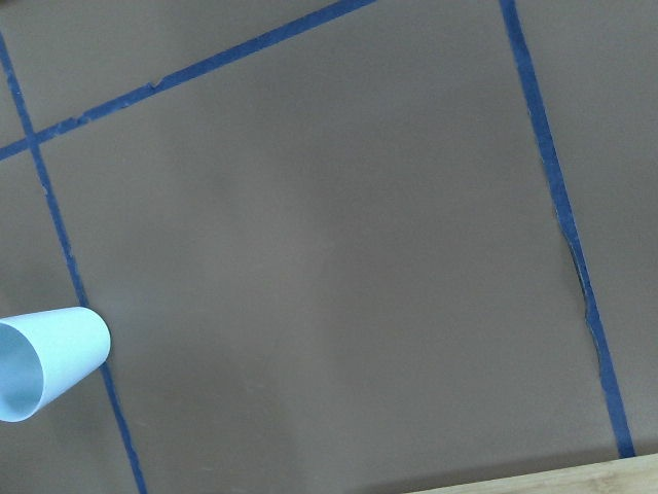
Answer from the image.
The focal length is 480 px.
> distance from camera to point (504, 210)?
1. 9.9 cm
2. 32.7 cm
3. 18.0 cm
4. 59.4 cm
2. 32.7 cm
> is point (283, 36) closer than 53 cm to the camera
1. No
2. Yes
2. Yes
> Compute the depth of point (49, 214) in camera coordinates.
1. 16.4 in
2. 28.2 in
1. 16.4 in
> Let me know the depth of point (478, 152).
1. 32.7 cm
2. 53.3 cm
1. 32.7 cm
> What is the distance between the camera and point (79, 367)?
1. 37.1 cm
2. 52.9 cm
1. 37.1 cm
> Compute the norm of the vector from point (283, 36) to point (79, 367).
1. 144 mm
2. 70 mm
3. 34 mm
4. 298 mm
4. 298 mm
